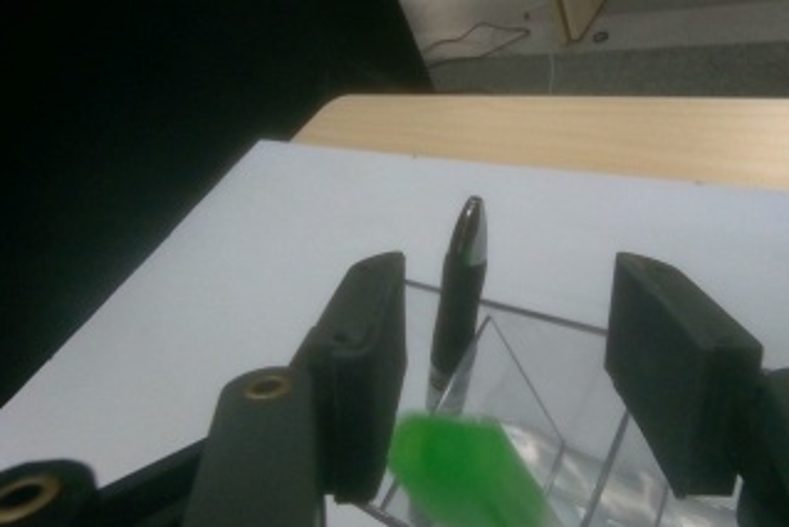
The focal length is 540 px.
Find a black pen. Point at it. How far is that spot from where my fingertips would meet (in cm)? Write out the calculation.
Where the fingertips would meet: at (501, 288), depth: about 11.2 cm
Black pen: at (466, 256), depth: about 13.3 cm
Ahead = object depth - fingertip depth = 13.3 - 11.2 = 2.1 cm
Right of the fingertips: about -0.7 cm
Down from the fingertips: about -0.7 cm
Total distance = sqrt(ahead^2 + right^2 + down^2) = sqrt(2.1^2 + (-0.7)^2 + (-0.7)^2) = 2.3 cm
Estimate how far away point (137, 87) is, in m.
1.020
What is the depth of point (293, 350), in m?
0.312
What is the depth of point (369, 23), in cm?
129.3
